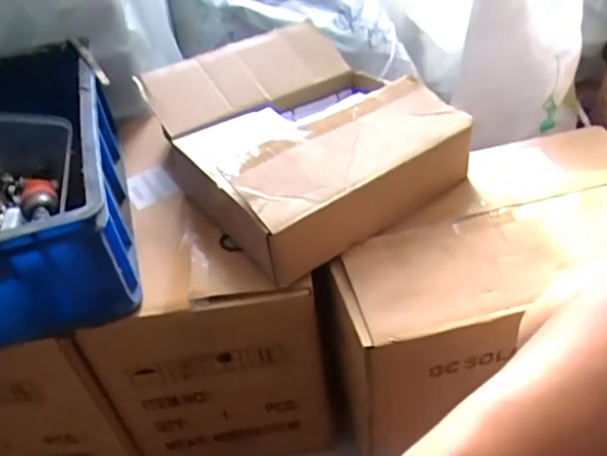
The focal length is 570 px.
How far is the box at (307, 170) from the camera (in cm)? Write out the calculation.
Edge pixels: (203, 211), (421, 83)
Physical size: about 33.1 cm
Size in pixels = sqrt((421 - 203)^2 + (211 - 83)^2) = 253 px
Depth = focal length * physical size / size in pixels = 570 * 33.1 / 253 = 74.6 cm
